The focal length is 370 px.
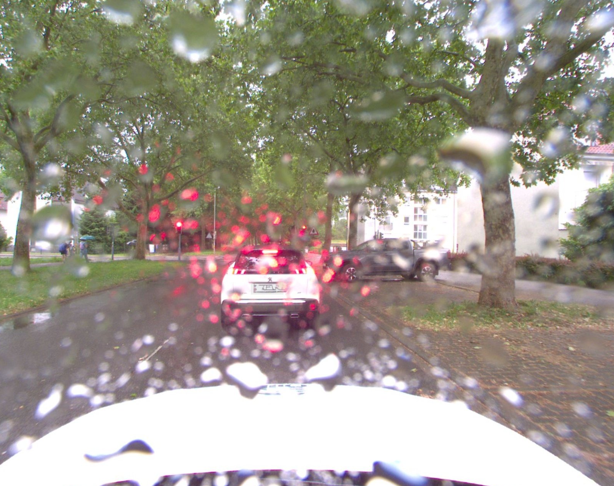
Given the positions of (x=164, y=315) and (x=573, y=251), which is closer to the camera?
(x=164, y=315)

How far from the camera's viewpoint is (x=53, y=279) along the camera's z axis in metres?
12.3

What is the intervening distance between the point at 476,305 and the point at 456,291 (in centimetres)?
458

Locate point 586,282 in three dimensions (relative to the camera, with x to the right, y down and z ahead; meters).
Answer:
(9.77, 1.38, 14.22)

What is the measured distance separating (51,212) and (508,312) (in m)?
55.9

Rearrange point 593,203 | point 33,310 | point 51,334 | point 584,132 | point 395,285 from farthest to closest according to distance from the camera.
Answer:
point 593,203 > point 395,285 > point 584,132 > point 33,310 > point 51,334

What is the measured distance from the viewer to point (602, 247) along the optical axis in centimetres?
1811

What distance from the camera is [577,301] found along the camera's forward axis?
32.3 ft

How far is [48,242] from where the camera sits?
47.1 metres

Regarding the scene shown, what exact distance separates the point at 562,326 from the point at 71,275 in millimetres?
15064

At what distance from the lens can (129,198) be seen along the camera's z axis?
5569 cm

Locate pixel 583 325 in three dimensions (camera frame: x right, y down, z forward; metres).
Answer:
(4.79, 1.42, 7.04)

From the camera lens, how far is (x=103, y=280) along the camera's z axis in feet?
42.4

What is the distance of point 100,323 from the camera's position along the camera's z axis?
6.81 meters

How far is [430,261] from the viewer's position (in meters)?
16.3

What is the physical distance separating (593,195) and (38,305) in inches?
752

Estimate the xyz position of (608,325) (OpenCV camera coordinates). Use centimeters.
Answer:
(516, 141, 701)

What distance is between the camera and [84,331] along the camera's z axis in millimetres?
6050

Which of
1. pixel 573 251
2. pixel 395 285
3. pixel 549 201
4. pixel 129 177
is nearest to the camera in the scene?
pixel 395 285

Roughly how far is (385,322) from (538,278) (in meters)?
12.1

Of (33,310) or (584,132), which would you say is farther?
(584,132)

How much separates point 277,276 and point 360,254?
9.69m

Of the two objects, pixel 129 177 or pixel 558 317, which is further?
pixel 129 177
